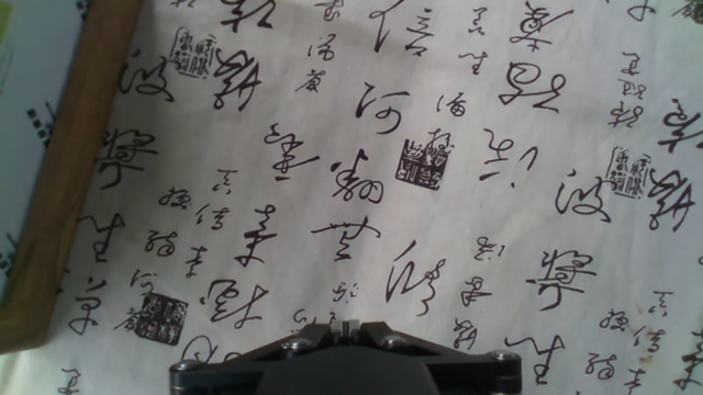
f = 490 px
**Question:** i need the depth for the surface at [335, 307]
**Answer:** 0.336 m

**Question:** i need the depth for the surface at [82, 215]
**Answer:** 0.336 m

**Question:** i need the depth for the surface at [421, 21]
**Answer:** 0.342 m

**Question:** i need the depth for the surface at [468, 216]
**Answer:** 0.339 m

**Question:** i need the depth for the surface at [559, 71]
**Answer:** 0.342 m

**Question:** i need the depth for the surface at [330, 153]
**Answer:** 0.339 m

